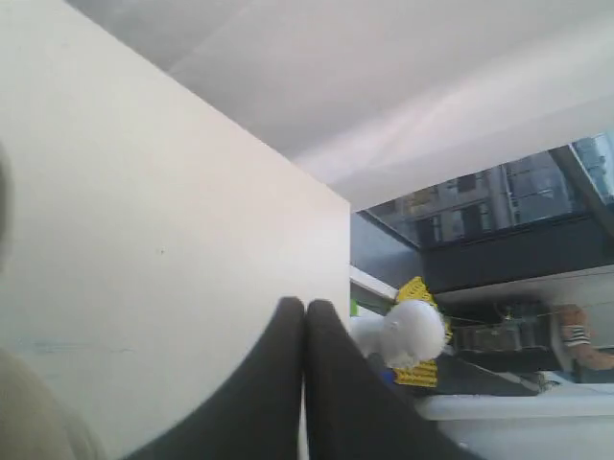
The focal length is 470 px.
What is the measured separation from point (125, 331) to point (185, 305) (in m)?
0.055

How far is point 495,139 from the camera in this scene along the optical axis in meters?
0.594

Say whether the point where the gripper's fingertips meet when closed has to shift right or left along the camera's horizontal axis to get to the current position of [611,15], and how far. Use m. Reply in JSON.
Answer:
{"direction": "right", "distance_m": 0.270}

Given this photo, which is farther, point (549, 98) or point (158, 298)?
point (549, 98)

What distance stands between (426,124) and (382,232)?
1526mm

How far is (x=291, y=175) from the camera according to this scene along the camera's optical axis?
0.537 m

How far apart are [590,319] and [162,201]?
1.893 metres

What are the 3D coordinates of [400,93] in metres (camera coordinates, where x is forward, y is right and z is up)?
(0.534, 0.106, 0.132)

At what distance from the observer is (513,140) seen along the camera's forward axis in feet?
1.941

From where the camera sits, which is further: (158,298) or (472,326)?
(472,326)

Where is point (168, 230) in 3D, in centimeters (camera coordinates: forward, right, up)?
(39.4, -11.5, -1.7)

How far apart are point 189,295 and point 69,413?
12.0 centimetres

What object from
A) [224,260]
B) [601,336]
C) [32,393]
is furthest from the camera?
[601,336]

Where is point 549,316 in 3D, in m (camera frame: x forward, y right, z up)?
(1.879, 0.957, -0.418)

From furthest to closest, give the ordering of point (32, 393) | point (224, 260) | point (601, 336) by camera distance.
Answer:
point (601, 336) → point (224, 260) → point (32, 393)

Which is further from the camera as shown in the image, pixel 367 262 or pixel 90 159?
pixel 367 262

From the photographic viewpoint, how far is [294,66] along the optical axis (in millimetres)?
505

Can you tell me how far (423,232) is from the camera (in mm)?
2310

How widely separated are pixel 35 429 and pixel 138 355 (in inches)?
3.15

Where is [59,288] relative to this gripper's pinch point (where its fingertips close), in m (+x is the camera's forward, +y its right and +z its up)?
(0.199, -0.164, -0.021)

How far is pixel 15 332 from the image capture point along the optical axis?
29.4cm

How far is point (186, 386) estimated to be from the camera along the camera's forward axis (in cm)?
36.9

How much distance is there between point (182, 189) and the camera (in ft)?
1.364

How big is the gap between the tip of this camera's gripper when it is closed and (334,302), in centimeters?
41.6

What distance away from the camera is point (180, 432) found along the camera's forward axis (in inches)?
2.49

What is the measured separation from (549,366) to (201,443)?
2.053 m

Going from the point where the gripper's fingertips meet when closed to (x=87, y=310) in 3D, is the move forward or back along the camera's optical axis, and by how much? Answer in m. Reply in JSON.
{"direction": "forward", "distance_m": 0.210}
